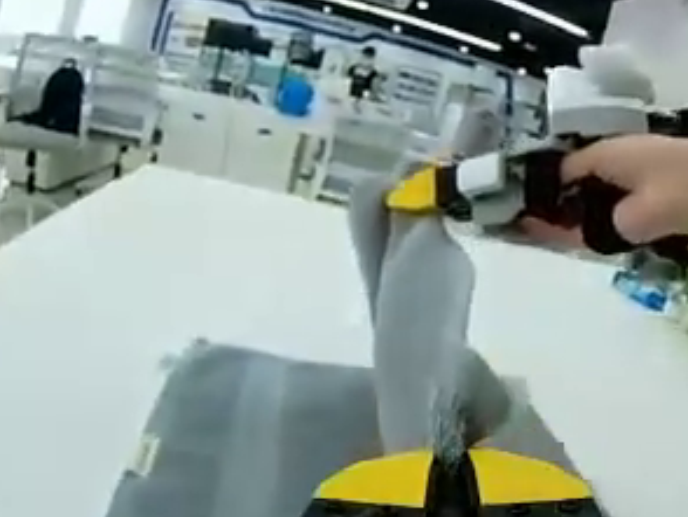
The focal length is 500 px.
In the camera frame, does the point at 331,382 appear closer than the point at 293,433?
No

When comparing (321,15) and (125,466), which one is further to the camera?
(321,15)

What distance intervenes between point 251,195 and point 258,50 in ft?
16.73

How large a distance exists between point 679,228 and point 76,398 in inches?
17.17

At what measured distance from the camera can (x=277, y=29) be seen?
5.51 meters

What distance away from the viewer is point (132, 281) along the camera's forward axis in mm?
563

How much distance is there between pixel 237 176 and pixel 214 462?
2.58m

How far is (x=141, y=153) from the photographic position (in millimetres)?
2739

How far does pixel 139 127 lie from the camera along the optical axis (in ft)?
8.66

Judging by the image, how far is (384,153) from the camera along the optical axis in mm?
2844

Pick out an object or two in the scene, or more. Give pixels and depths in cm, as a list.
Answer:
- white table (92, 312): 47.2 cm
- grey towel (244, 464): 33.9 cm

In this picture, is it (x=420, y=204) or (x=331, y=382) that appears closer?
(x=420, y=204)

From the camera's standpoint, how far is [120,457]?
1.012 ft

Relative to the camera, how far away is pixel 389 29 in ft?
17.63

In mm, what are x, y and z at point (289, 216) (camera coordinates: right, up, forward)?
(-111, 82, 989)

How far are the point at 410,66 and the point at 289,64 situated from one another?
4.851ft

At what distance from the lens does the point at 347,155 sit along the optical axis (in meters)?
2.83

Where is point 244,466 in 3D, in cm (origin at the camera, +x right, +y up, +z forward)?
(-7.9, -14.9, 33.6)
